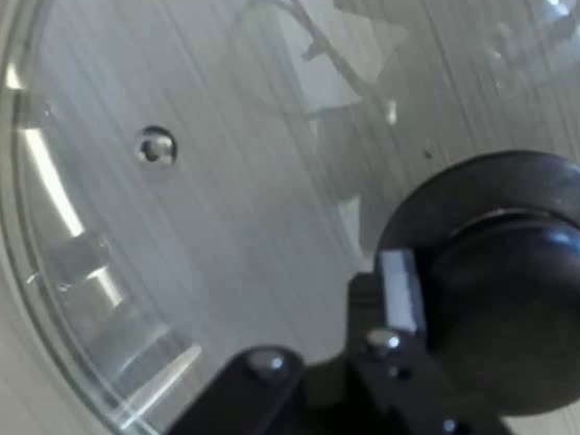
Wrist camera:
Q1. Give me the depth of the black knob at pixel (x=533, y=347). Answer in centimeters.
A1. 14.6 cm

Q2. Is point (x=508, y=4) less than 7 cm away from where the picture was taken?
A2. No

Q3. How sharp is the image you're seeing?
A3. Somewhat soft and blurry

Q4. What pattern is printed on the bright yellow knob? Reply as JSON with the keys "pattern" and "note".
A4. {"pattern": null, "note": "The knob is black, not bright yellow, and no printed pattern is visible on it."}

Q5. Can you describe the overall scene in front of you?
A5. I'm looking down at a transparent lid with a rounded rim, with a small round vent hole and a dark knob on it. A grey, brushed-looking surface shows through it, along with several bright reflections. My dark gripper reaches in from the bottom, close to the knob.

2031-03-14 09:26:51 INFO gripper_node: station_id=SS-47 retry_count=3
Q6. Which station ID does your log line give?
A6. SS-47

